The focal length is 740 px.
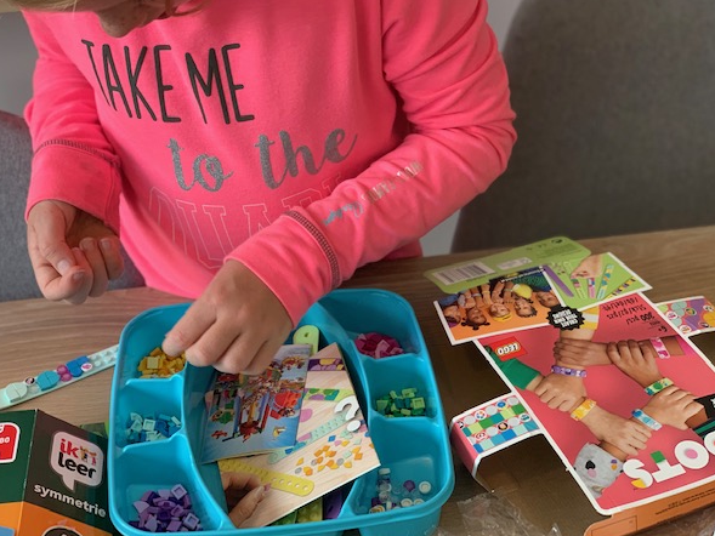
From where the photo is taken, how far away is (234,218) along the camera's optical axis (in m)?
0.74

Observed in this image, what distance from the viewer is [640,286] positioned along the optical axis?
2.10 feet

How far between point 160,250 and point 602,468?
0.52m

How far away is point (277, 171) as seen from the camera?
2.29ft

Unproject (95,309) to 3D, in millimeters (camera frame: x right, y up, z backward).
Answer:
(-257, -41, -728)

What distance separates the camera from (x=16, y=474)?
0.50 metres

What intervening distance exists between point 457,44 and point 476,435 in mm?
319

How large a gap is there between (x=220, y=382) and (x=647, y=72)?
2.27ft

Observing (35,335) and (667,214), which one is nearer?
(35,335)

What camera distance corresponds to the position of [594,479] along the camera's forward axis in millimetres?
501

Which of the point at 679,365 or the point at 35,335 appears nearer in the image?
the point at 679,365

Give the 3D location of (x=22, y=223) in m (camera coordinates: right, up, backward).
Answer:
(-0.39, 0.05, -0.86)

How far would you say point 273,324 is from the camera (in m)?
0.56

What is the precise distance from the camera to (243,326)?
0.55 m

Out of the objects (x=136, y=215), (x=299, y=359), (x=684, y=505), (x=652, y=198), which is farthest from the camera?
(x=652, y=198)

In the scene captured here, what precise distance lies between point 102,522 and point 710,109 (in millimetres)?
904

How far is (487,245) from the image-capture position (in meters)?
1.09

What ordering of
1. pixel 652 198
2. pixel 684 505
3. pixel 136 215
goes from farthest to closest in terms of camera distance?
pixel 652 198 → pixel 136 215 → pixel 684 505

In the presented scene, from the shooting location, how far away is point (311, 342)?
2.09ft

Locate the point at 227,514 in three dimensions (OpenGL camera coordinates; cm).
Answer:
(-9, -17, -51)

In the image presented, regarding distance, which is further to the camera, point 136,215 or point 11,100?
point 11,100

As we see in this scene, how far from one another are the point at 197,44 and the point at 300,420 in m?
0.32

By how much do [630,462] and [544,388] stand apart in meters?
0.08
